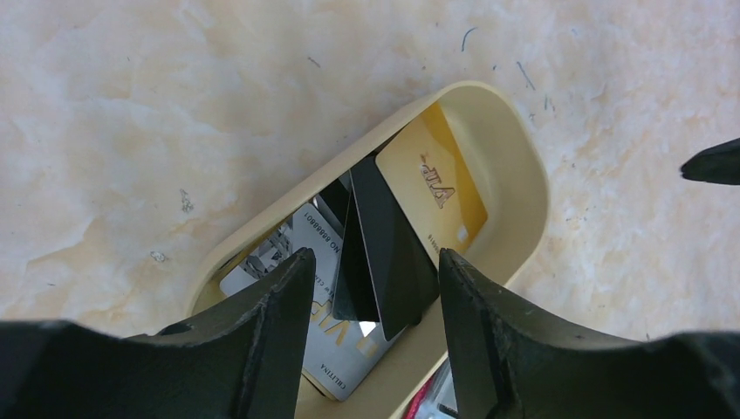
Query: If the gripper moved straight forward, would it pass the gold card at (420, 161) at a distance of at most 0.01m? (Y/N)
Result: N.
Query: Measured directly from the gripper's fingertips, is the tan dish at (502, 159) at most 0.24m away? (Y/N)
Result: Y.
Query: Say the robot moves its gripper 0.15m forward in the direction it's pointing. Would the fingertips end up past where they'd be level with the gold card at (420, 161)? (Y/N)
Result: Y.
